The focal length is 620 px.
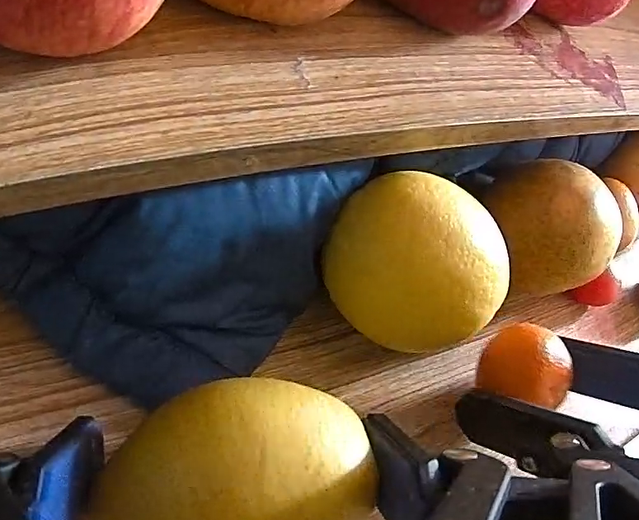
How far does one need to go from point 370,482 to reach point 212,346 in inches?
2.68

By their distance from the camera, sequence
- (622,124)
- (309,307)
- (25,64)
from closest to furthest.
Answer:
(25,64)
(309,307)
(622,124)

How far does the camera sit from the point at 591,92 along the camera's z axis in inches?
8.65

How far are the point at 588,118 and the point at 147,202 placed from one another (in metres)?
0.164

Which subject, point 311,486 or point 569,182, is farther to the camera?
point 569,182

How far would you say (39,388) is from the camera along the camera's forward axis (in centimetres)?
15.5

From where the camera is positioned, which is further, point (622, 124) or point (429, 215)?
point (622, 124)

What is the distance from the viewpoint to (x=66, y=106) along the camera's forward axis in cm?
13.0

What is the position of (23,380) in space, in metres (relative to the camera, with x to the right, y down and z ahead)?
(-0.081, 0.034, 0.154)

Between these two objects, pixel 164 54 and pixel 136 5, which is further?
pixel 164 54

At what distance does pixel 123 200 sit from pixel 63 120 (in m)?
0.026

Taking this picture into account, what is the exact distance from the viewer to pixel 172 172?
0.452 ft

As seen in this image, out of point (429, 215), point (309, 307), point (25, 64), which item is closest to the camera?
point (25, 64)

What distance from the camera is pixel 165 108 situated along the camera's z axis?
140 mm

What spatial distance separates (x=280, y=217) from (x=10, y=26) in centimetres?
8.5

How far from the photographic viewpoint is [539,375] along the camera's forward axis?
0.183m

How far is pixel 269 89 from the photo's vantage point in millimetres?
155

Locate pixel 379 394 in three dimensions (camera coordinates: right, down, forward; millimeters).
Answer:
(20, 42, 191)

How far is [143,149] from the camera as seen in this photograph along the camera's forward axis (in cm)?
13.1

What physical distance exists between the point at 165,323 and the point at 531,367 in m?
0.112

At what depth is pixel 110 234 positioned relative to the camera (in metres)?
0.146

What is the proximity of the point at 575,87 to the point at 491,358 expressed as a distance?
0.110m

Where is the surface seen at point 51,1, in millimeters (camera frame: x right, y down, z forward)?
(-53, -53, 108)
